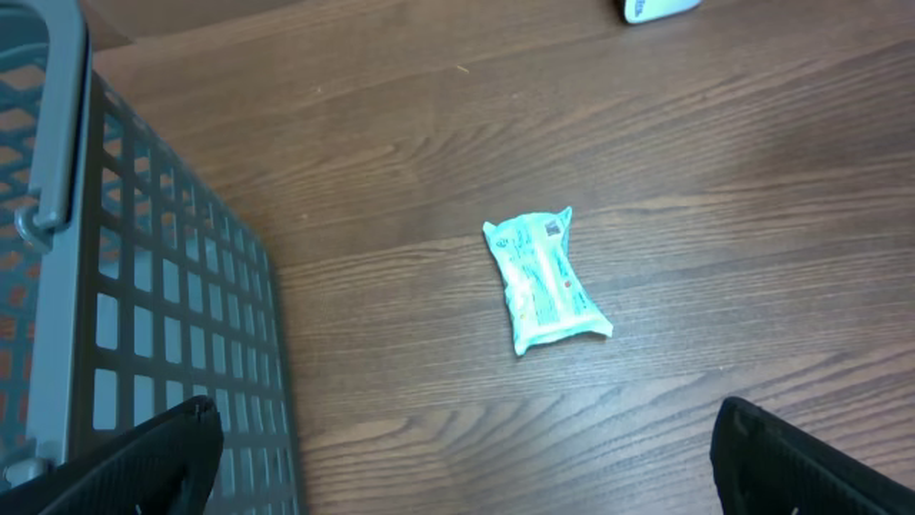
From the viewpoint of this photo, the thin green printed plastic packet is 0.39 m away.
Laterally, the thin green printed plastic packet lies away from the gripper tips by 0.08 m to the right.
